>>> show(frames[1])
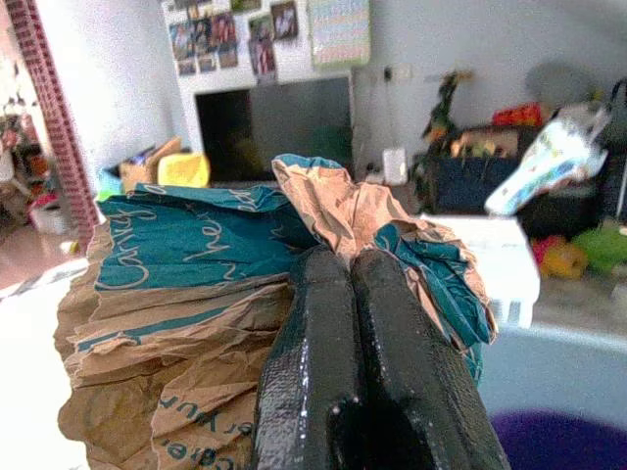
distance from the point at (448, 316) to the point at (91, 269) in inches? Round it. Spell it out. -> four inches
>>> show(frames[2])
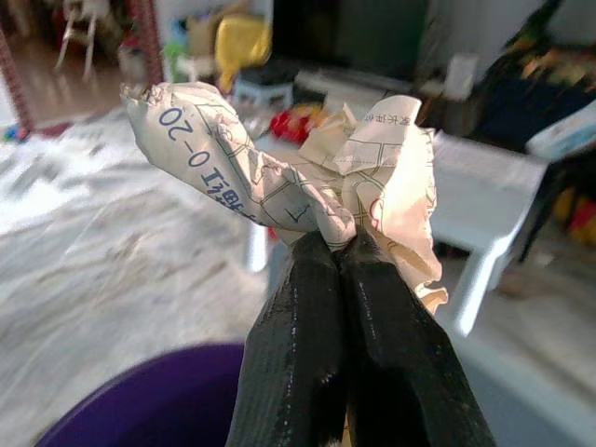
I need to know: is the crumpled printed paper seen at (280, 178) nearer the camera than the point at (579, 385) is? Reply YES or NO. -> YES
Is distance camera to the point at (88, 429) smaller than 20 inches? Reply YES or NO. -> YES
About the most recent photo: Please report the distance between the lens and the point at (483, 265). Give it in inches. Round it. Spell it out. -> thirty-one inches
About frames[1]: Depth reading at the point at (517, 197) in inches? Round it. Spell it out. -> fifty-eight inches
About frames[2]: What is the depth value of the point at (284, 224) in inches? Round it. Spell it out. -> four inches
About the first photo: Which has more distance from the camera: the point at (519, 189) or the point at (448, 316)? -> the point at (519, 189)
